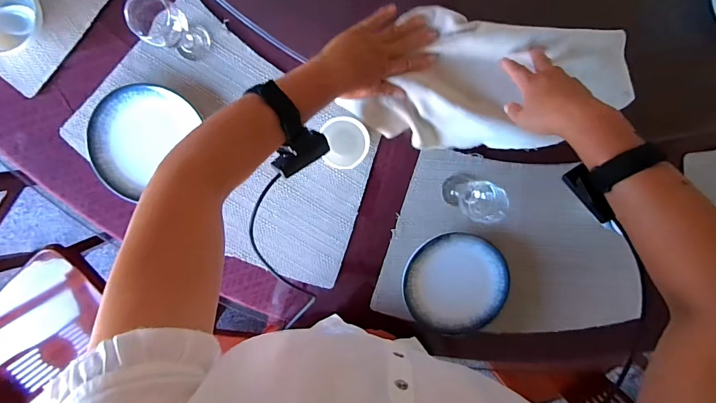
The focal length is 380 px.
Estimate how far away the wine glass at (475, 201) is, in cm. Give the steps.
Edges: (443, 181), (507, 214)
Physical span: about 10.7 cm
Span in pixels = sqrt((507 - 443)^2 + (214 - 181)^2) = 72 px
Distance from the camera = focal length * physical span / span in pixels = 380 * 10.7 / 72 = 56.5 cm
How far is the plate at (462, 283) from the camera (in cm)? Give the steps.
Edges: (401, 283), (510, 283)
Physical span: about 18.3 cm
Span in pixels = 510 - 401 = 109 px
Distance from the camera = focal length * physical span / span in pixels = 380 * 18.3 / 109 = 63.8 cm
